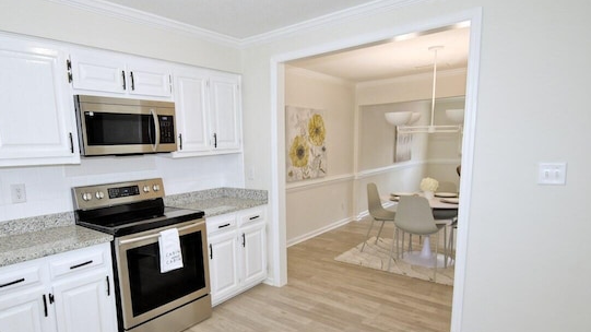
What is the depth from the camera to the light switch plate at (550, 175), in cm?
212.9
